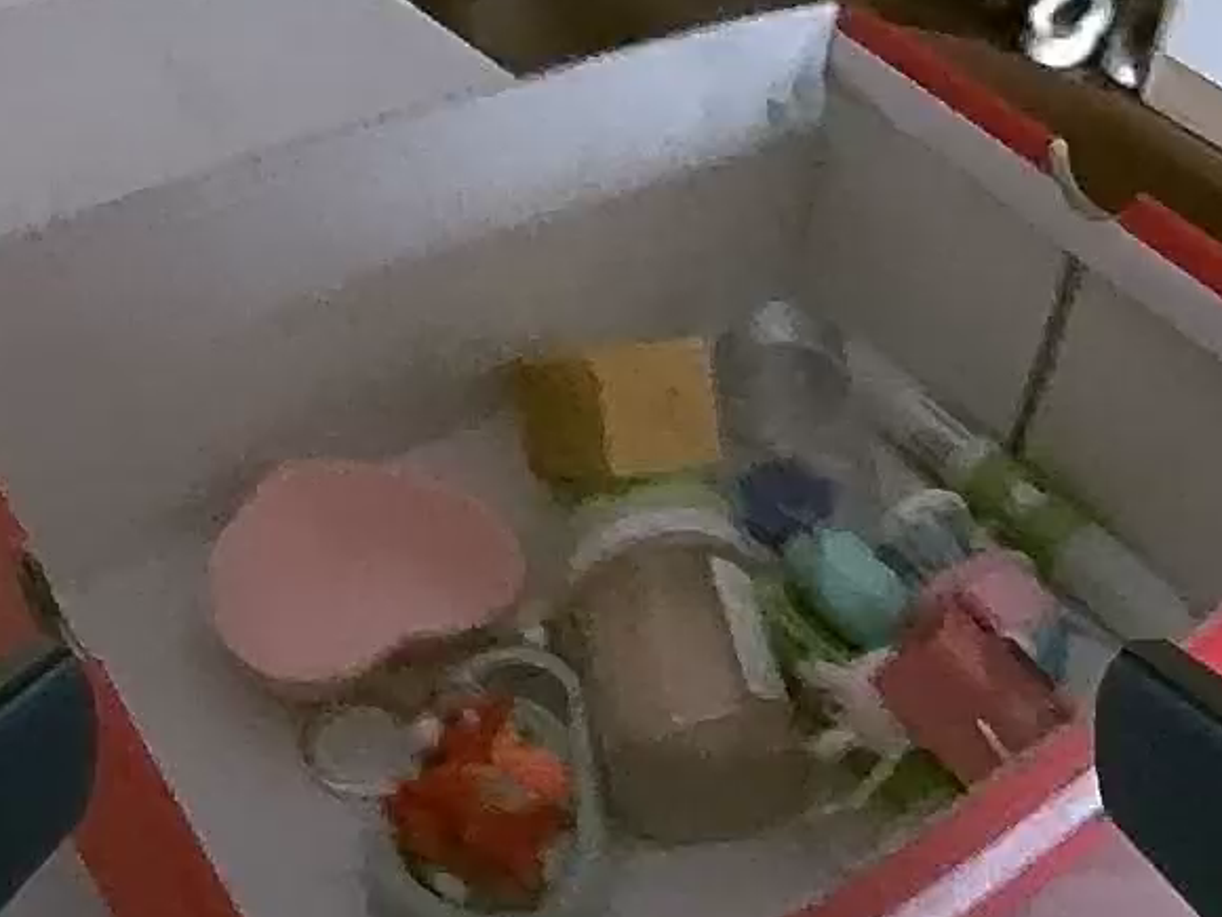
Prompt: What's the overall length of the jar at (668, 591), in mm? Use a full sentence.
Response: The real-world length of the jar at (668, 591) comes to approximately 79 mm.

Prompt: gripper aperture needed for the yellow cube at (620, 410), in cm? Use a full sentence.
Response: From the image, the width of the yellow cube at (620, 410) is estimated at 3 cm.

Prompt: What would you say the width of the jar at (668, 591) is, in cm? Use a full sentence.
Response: Edge to edge, the jar at (668, 591) spans 4 cm.

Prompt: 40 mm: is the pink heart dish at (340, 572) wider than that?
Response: yes

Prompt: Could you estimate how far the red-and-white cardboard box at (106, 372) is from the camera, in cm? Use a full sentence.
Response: The red-and-white cardboard box at (106, 372) sits 35 cm from the camera.

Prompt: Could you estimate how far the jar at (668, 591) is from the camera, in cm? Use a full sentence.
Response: The camera sees the jar at (668, 591) at a depth of 34 cm.

